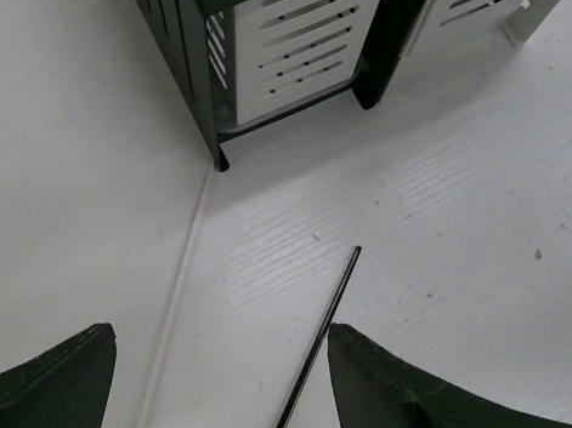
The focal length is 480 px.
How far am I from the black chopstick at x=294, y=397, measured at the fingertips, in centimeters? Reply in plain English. Distance from the claw tips to the black chopstick at x=294, y=397 is estimated at 12.8 centimeters.
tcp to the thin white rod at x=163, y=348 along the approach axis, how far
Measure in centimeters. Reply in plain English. The approach depth from the fingertips to the thin white rod at x=163, y=348 is about 5.9 centimeters.
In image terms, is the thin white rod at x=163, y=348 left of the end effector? Yes.
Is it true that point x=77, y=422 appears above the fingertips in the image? No.
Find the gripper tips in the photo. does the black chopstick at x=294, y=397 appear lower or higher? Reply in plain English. In the photo, the black chopstick at x=294, y=397 appears lower than the gripper tips.
